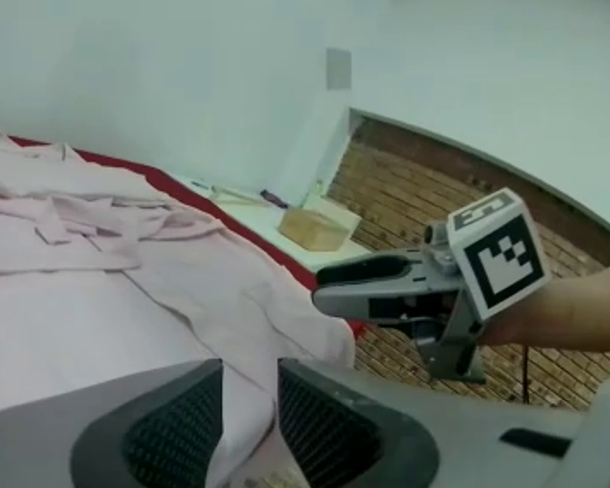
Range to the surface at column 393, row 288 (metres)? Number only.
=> 0.216
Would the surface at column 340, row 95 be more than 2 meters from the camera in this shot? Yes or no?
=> no
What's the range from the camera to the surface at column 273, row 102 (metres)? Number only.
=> 1.090
